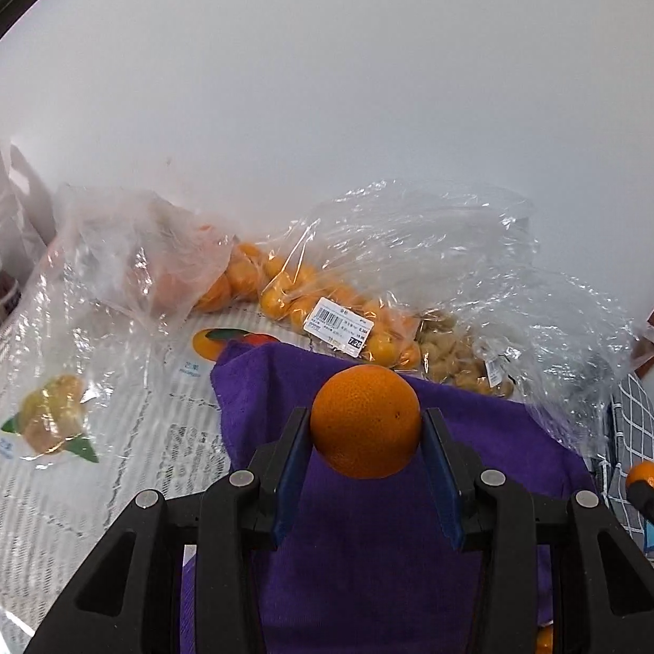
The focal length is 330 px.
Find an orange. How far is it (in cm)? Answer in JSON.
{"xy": [365, 421], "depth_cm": 10.5}
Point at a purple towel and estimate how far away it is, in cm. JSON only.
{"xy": [398, 538], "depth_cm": 18.6}
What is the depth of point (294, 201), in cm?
33.6
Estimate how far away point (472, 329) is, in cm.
33.4
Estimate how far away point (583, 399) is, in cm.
31.9
